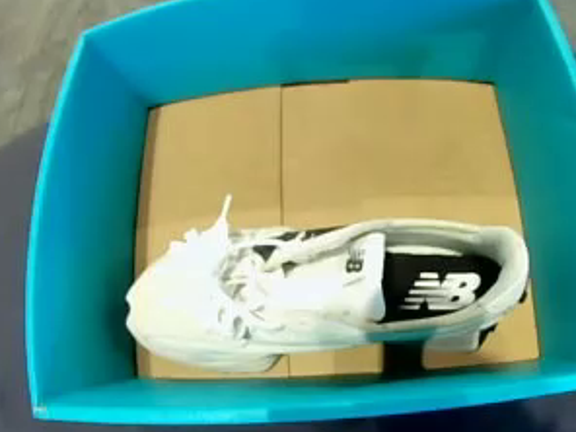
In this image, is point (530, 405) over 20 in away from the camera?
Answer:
nope
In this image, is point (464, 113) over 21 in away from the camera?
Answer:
nope
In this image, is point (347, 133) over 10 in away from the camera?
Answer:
yep
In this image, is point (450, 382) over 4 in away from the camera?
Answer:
yep
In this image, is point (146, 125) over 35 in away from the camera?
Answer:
nope
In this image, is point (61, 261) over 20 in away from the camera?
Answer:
nope
